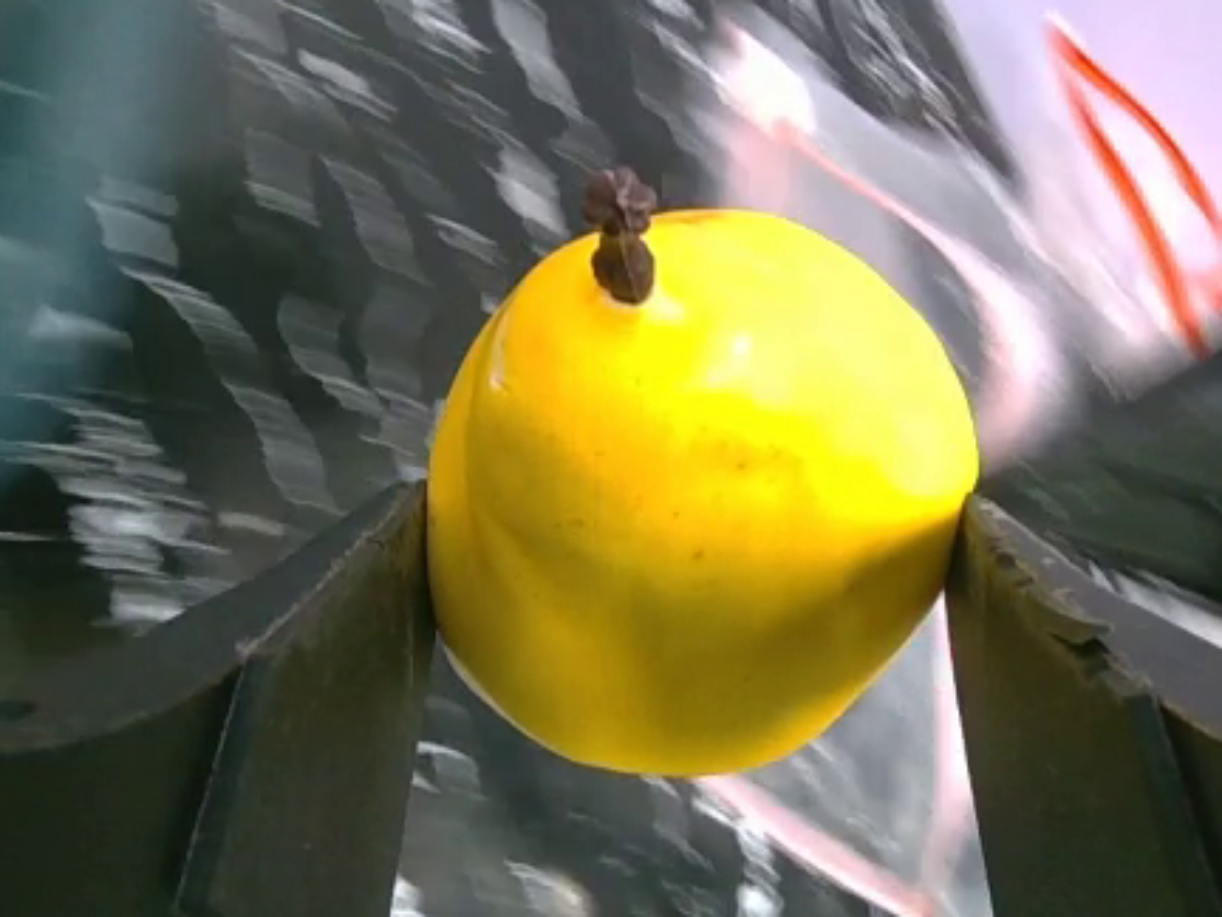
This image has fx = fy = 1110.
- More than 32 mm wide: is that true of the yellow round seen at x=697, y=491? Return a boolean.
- true
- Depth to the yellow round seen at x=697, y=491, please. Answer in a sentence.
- The range from the camera to the yellow round seen at x=697, y=491 is 118 mm.
